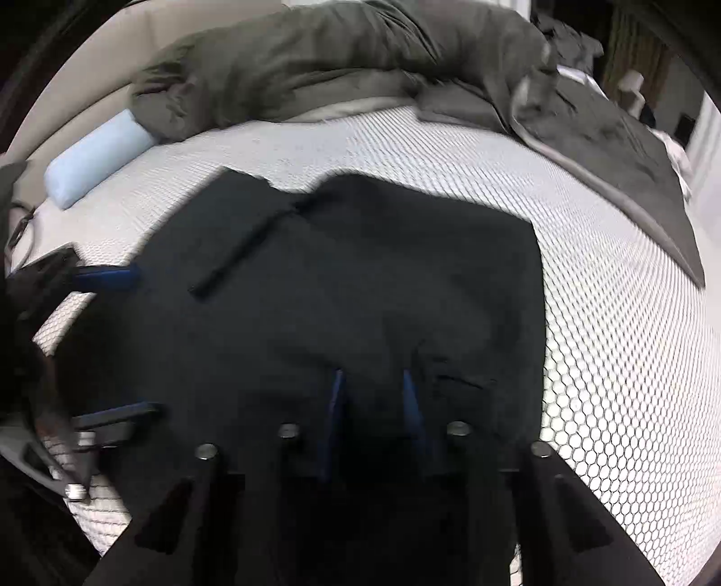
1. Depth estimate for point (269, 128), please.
That's 17.5 in.
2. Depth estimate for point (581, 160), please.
That's 13.5 in.
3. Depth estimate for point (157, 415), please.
That's 4.1 in.
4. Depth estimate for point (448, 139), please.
That's 15.6 in.
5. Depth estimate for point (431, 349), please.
That's 5.1 in.
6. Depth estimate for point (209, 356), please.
That's 4.9 in.
